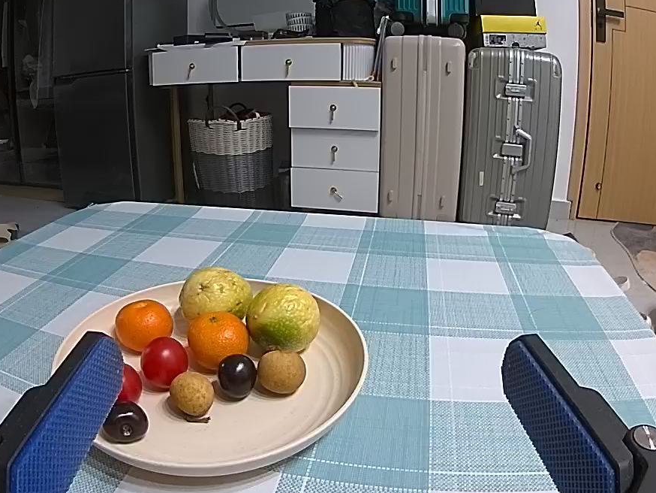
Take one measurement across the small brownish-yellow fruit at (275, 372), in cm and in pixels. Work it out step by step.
Physical size ~ 2.8 cm
Edges: (257, 372), (305, 372)
Size in pixels = 305 - 257 = 48 px
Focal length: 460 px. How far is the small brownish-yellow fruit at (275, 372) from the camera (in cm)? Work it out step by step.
Depth = focal length * physical size / size in pixels = 460 * 2.8 / 48 = 26.8 cm
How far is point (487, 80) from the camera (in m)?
1.468
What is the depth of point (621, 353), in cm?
28.4
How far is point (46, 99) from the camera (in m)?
2.114
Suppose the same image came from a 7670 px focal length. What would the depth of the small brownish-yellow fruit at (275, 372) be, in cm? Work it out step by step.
Depth = focal length * physical size / size in pixels = 7670 * 2.8 / 48 = 447.4 cm
